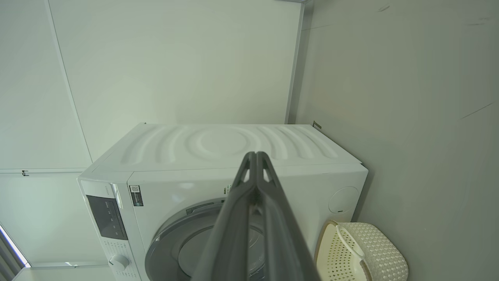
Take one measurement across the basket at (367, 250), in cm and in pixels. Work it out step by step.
Physical size: about 22.6 cm
Edge pixels: (315, 250), (398, 250)
Apparent size = 398 - 315 = 83 px
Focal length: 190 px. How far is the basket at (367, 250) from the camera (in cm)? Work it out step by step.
Distance = focal length * physical size / apparent size = 190 * 22.6 / 83 = 51.7 cm
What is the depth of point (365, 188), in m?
0.594
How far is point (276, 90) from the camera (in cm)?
106.3
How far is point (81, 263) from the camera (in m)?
1.325
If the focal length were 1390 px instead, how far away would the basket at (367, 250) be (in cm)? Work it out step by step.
Distance = focal length * physical size / apparent size = 1390 * 22.6 / 83 = 378.5 cm
